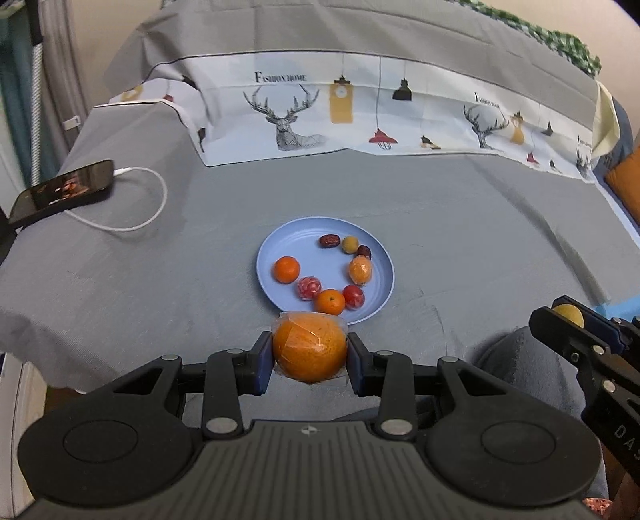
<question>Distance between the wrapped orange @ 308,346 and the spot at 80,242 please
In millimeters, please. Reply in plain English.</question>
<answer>Taking depth into account, the wrapped orange @ 308,346 and the spot at 80,242 are 285 mm apart.</answer>
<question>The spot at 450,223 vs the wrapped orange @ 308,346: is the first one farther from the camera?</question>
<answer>Yes.</answer>
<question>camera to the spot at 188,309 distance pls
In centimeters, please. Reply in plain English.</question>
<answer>The estimated depth of the spot at 188,309 from the camera is 33.8 cm.</answer>
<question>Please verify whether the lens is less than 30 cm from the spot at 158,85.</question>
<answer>No.</answer>
